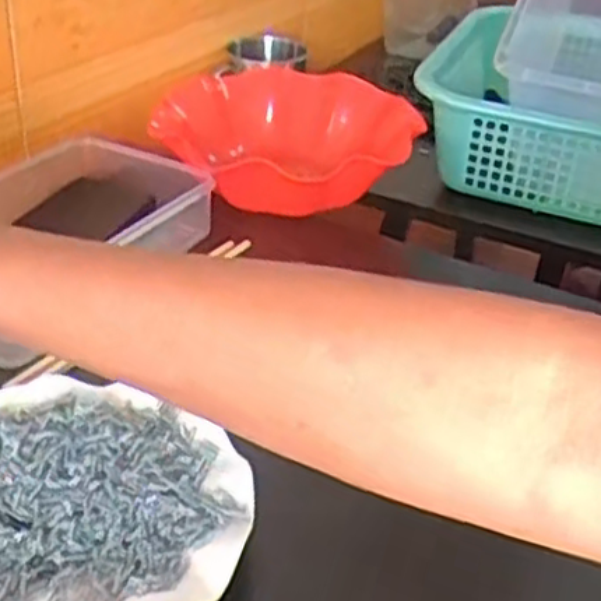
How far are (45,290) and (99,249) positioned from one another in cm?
2.7

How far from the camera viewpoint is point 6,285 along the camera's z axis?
31.8cm

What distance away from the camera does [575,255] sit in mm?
732

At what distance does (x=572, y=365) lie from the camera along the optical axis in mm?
290

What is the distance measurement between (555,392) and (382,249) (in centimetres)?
46.0

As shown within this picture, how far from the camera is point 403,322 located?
0.305 m

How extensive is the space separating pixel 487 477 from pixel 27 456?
256 millimetres

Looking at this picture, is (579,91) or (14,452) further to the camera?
(579,91)

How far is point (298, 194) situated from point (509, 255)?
18.6cm

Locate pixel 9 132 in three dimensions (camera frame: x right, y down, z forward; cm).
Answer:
(-22.6, -13.0, 68.6)

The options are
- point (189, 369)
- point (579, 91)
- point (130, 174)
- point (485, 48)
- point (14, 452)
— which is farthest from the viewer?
point (485, 48)

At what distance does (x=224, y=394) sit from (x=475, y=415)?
0.087 meters

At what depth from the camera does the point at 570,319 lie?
12.04 inches

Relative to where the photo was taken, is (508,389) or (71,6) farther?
(71,6)

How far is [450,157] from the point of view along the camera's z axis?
2.554ft

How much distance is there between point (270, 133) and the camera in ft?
2.821

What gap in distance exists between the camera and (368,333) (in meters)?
0.302

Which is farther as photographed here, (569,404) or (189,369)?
(189,369)

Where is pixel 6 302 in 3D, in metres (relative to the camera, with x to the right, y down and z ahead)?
(-0.105, 0.001, 0.319)

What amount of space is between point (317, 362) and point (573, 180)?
0.500 m

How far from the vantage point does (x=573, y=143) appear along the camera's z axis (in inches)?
27.88

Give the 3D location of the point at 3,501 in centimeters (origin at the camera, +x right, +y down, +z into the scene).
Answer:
(-14.4, 9.7, 43.6)

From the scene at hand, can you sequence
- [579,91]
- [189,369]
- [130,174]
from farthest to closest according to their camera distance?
[130,174] → [579,91] → [189,369]
